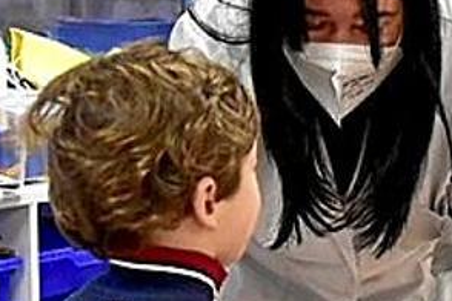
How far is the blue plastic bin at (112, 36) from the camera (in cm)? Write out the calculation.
Edges: (51, 31), (170, 31)
True span: about 26.5 cm
Span in the image = 170 - 51 = 119 px
Focal length: about 1390 px
Depth = focal length * true span / span in the image = 1390 * 26.5 / 119 = 309.5 cm
